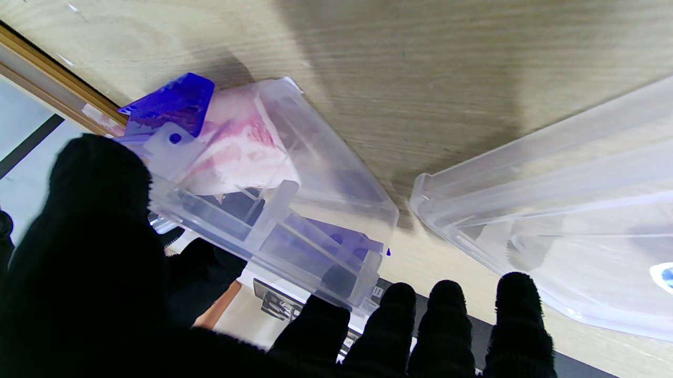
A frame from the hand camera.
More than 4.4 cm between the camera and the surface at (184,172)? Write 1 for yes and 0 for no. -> 1
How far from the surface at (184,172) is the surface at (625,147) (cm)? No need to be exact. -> Around 13 cm.
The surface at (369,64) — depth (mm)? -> It's 96 mm away.
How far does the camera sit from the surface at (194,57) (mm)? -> It's 144 mm away.
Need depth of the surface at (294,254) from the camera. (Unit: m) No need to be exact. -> The camera is 0.11 m from the surface at (294,254).
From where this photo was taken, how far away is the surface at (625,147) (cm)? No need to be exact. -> About 8 cm from the camera.
